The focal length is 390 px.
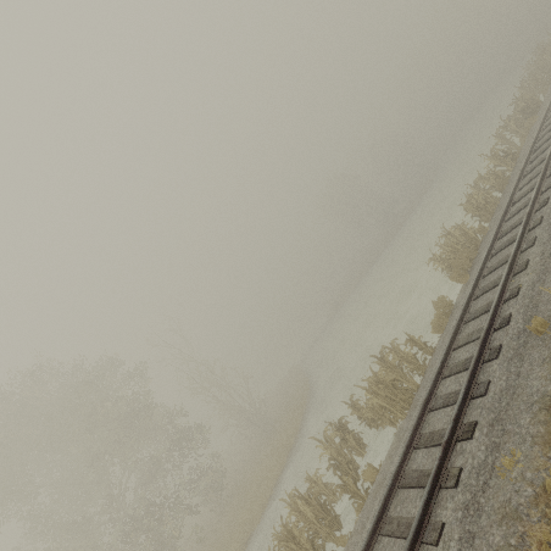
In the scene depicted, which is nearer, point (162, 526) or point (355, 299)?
point (162, 526)

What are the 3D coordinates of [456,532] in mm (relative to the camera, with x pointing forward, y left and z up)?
(6489, -2913, -4102)

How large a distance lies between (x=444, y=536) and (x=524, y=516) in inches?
56.3

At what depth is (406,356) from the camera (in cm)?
1365

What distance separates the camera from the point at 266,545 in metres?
17.0

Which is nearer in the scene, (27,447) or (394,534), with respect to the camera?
(394,534)

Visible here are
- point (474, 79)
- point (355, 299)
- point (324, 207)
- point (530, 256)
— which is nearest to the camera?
point (530, 256)

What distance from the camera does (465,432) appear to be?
7862mm

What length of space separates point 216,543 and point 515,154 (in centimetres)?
2797

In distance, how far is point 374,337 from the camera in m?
24.7

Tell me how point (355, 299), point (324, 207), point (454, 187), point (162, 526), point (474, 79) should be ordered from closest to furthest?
point (162, 526) → point (454, 187) → point (355, 299) → point (324, 207) → point (474, 79)

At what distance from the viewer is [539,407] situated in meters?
6.81

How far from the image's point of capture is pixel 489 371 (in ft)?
28.2

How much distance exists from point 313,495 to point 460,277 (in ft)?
28.9

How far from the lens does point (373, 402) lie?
13061 millimetres

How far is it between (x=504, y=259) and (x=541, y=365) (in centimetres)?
514

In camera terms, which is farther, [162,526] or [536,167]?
[162,526]
